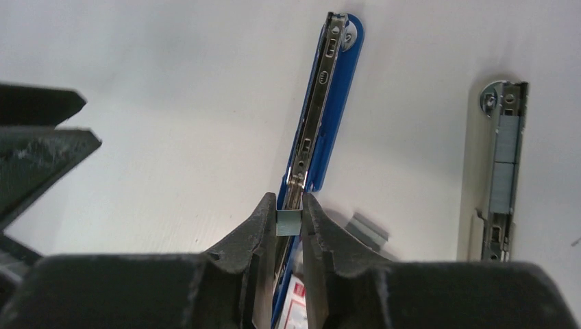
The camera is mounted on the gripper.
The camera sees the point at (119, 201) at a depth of 31.8 cm.
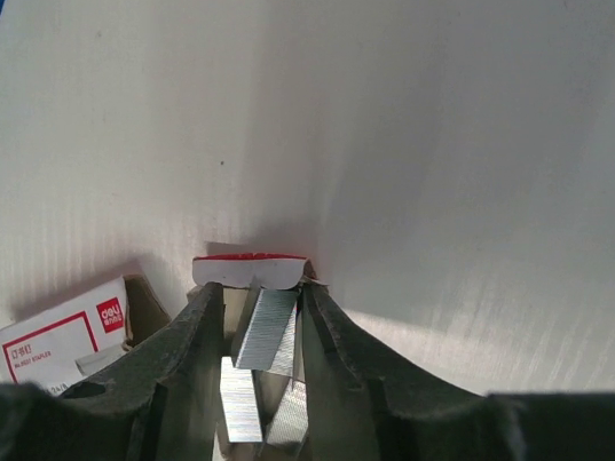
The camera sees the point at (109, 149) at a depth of 15.1 cm.
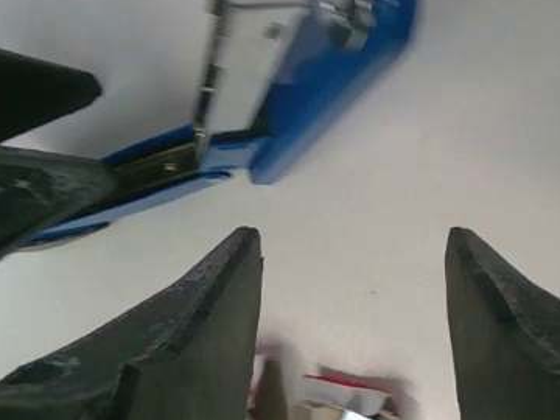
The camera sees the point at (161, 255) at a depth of 30.9 cm.
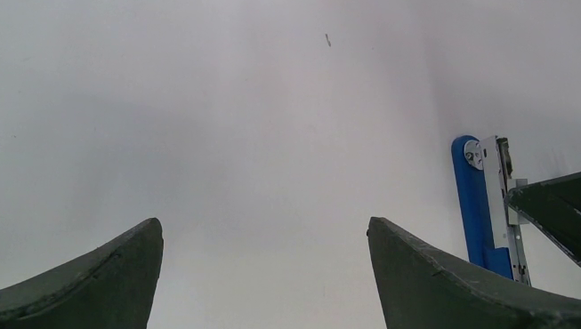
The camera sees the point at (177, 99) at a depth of 26.5 cm.
